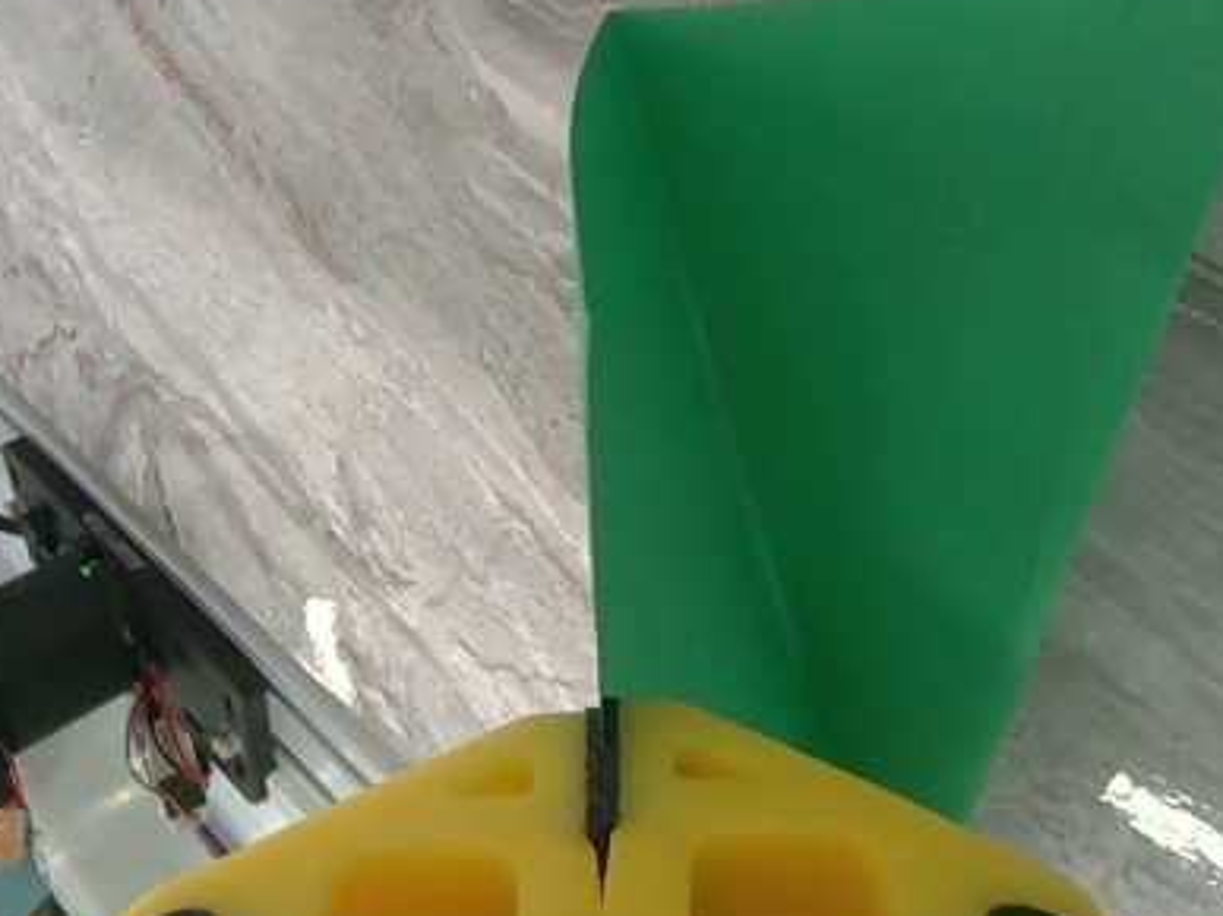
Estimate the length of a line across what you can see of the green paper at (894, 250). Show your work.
Physical size: about 8.0 cm
Edge pixels: (572, 121), (1147, 352)
Apparent size = sqrt((1147 - 572)^2 + (352 - 121)^2) = 620 px
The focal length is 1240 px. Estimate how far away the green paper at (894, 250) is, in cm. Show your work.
Depth = focal length * physical size / apparent size = 1240 * 8.0 / 620 = 16.0 cm
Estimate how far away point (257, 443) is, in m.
0.366
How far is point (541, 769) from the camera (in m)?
0.080
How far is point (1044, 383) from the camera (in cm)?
15.8
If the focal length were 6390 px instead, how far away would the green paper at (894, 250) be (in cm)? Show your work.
Depth = focal length * physical size / apparent size = 6390 * 8.0 / 620 = 82.5 cm
